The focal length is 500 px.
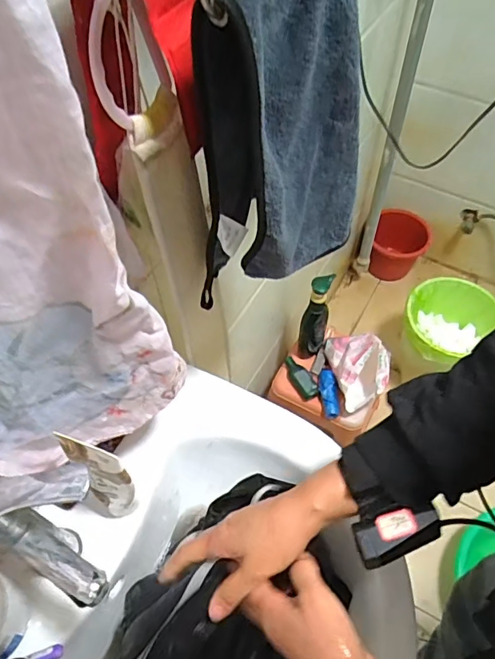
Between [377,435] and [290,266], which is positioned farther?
[290,266]

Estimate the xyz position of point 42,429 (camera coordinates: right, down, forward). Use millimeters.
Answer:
(-184, 91, 451)

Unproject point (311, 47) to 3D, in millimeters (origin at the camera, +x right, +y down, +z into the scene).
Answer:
(46, -201, 361)

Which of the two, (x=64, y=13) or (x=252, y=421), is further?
(x=252, y=421)

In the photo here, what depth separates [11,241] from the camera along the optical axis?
1.041 ft

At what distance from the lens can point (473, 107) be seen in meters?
1.416

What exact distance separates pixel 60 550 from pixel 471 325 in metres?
1.237

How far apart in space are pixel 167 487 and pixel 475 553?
3.089ft

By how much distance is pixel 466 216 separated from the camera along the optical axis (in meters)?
1.507

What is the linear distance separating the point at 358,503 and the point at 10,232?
327mm

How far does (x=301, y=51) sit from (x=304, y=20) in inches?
0.72

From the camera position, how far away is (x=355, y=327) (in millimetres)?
1667

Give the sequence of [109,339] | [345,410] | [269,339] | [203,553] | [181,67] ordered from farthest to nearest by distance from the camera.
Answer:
[269,339], [345,410], [203,553], [109,339], [181,67]

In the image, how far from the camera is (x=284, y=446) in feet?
1.966

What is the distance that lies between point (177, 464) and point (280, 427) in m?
0.133

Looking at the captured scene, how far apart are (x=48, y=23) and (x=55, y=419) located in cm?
32.3

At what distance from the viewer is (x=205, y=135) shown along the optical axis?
0.378 metres

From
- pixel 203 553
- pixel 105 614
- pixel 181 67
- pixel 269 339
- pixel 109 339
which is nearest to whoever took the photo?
pixel 181 67

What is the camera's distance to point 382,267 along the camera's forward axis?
1.609 meters

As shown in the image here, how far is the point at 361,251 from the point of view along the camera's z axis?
1581 millimetres

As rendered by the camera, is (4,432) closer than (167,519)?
Yes

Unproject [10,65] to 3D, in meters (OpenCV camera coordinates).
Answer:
(-0.107, -0.120, 0.234)

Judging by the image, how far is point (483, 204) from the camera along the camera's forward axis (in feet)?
4.994
